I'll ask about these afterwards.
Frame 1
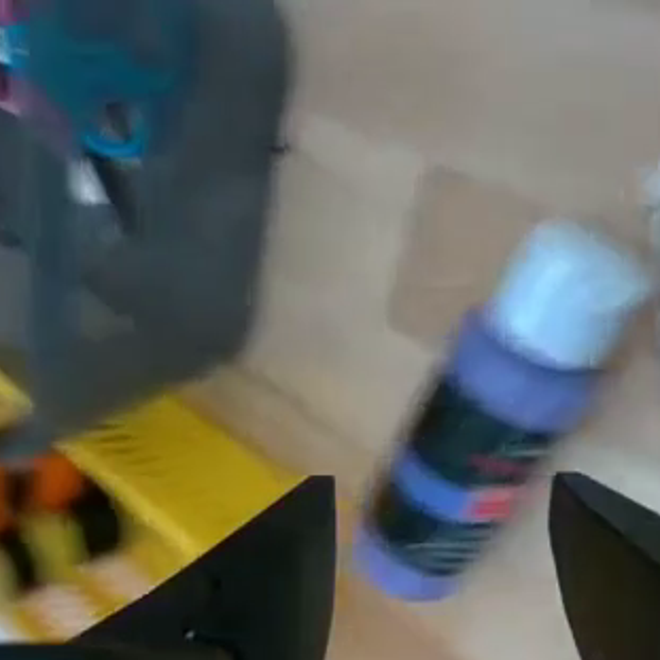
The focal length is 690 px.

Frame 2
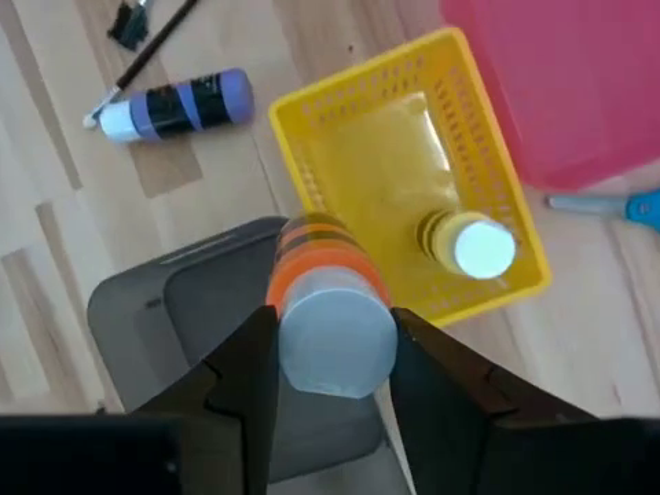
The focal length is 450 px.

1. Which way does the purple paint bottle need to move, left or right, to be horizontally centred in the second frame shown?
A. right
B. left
A.
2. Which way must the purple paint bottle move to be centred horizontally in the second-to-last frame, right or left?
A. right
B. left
B.
